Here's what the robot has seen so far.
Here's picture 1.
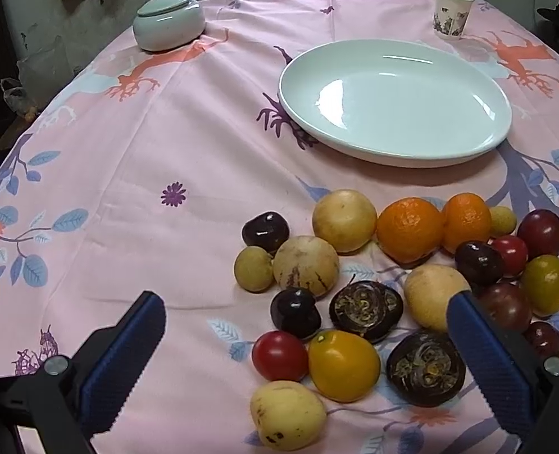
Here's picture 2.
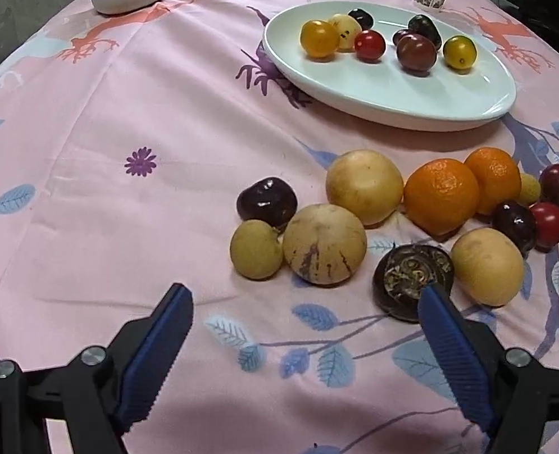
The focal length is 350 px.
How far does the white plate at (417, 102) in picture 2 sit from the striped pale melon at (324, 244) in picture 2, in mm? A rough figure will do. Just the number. 190
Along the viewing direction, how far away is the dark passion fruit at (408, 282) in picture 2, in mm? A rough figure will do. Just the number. 157
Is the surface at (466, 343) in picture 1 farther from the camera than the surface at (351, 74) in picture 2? no
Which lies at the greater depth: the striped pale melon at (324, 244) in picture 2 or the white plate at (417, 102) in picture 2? white plate
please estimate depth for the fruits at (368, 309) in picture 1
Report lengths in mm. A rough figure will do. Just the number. 196
